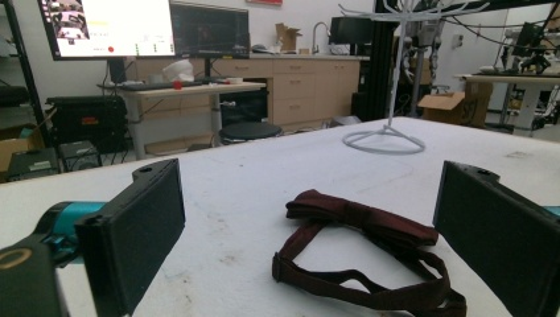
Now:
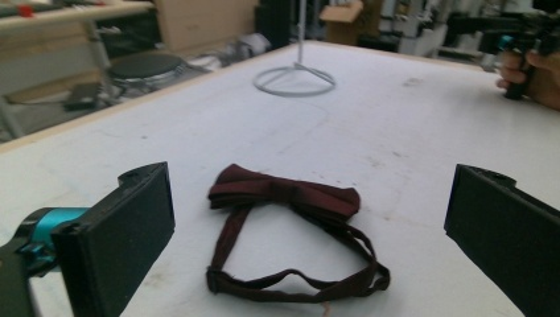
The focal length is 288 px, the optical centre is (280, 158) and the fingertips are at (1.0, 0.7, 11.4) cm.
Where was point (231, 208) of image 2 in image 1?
[306, 221]
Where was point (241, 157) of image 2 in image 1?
[320, 189]
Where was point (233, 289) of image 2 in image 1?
[294, 276]
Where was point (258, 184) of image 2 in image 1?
[332, 203]
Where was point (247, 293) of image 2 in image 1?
[307, 283]
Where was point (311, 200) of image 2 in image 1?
[384, 222]
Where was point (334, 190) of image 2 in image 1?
[411, 221]
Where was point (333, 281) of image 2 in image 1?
[395, 289]
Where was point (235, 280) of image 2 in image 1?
[299, 268]
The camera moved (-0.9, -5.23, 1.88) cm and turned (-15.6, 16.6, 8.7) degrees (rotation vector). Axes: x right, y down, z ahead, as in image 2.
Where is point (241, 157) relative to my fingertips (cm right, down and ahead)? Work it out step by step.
Match in image 1: (320, 189)
Lens distortion: small
Corrected for the turn = (320, 189) rotated by (15.6, -16.6, -8.7) degrees = (234, 110)
Shift in y = 110 - 157 = -47 px
Pixels from centre = 110 - 158 = -48 px
Depth = (focal length * move down - pixels from centre * move ahead) / shift = (288 * (-5.23) - (-48) * 1.88) / (-47) = (-1506.24 - (-90.24)) / (-47) = -1416 / (-47) = 30.1 cm
Right of the camera = (x - centre x) * depth / focal length = (241 - 280) * 30.1 / 288 = -4.1 cm
Down from the camera = (y - centre y) * depth / focal length = (157 - 158) * 30.1 / 288 = -0.1 cm
From the fingertips = (right, down, depth) - fingertips = (-4.1, -0.1, 30.1) - (1.0, 0.7, 11.4) = (-5.1, -0.8, 18.7) cm
Between the fingers? no
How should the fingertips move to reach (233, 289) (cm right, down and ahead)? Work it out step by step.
Match in image 1: (294, 276)
Lens distortion: small
Corrected for the turn = (294, 276) rotated by (15.6, -16.6, -8.7) degrees = (222, 196)
Shift in y = 196 - 289 = -93 px
Pixels from centre = 196 - 158 = 38 px
Depth = (focal length * move down - pixels from centre * move ahead) / shift = (288 * (-5.23) - 38 * 1.88) / (-93) = (-1506.24 - 71.44) / (-93) = -1577.68 / (-93) = 17.0 cm
Right of the camera = (x - centre x) * depth / focal length = (233 - 280) * 17.0 / 288 = -2.8 cm
Down from the camera = (y - centre y) * depth / focal length = (289 - 158) * 17.0 / 288 = 7.7 cm
From the fingertips = (right, down, depth) - fingertips = (-2.8, 7.7, 17.0) - (1.0, 0.7, 11.4) = (-3.8, 7.0, 5.6) cm
Between the fingers? no
